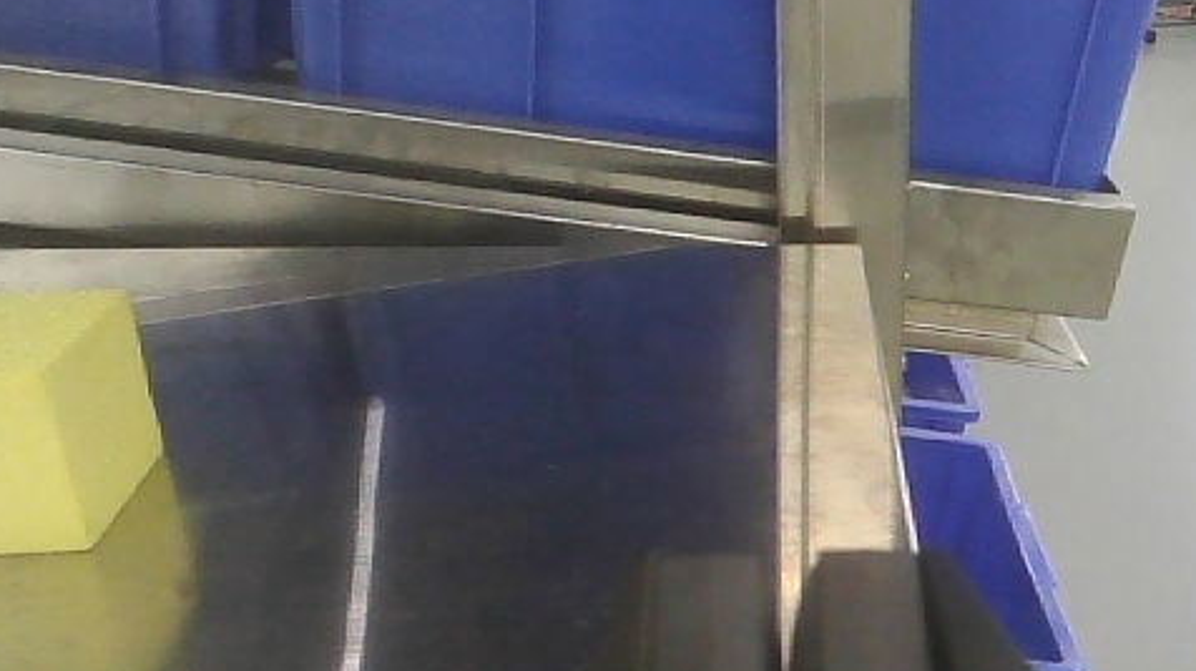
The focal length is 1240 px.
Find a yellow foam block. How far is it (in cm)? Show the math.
Location: (71, 423)
Opposite edges: (72, 292), (72, 549)
Size in pixels = 549 − 292 = 257 px
True size ≈ 7.9 cm
Depth = focal length × true size / size in pixels = 1240 × 7.9 / 257 = 38.1 cm
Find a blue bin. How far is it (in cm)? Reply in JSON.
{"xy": [971, 516], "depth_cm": 124.4}
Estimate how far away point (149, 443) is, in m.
0.408
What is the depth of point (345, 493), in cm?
40.1
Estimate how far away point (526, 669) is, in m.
0.329
